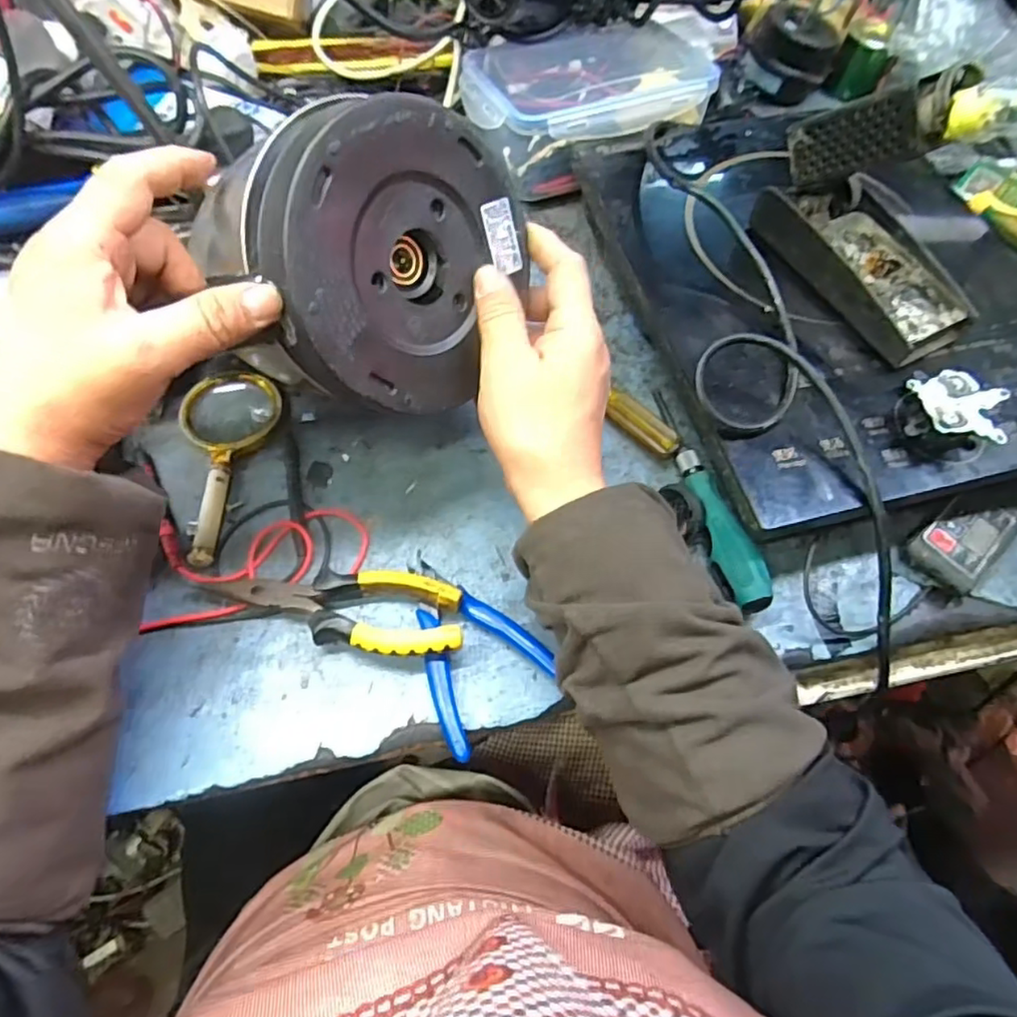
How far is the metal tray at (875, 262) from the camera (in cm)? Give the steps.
Edge pixels: (768, 187), (941, 347)
Real size ~ 16.9 cm
Size in the image = sqrt((941 - 768)**2 + (347 - 187)**2) = 236 px
Focal length ~ 640 px
Depth = focal length * real size / size in the image = 640 * 16.9 / 236 = 45.8 cm
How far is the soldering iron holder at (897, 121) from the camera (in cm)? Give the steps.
Edge pixels: (787, 150), (982, 79)
Real size ~ 13.2 cm
Size in the image = sqrt((982 - 787)**2 + (150 - 79)**2) = 208 px
Depth = focal length * real size / size in the image = 640 * 13.2 / 208 = 40.6 cm
